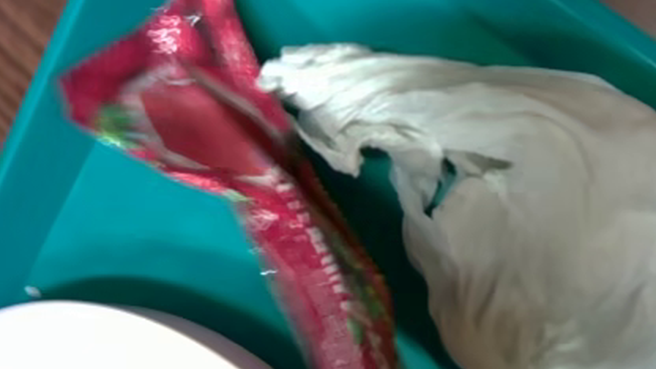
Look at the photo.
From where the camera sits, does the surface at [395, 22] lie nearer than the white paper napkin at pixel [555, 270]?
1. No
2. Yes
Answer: 1.
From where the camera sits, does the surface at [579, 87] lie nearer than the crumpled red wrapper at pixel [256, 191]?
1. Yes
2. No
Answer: 1.
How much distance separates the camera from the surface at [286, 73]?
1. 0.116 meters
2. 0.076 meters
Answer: 1.
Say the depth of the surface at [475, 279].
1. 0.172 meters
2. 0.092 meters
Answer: 2.
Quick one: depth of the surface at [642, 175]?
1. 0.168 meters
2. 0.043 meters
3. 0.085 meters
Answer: 3.
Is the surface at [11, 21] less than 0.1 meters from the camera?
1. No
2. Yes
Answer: 1.
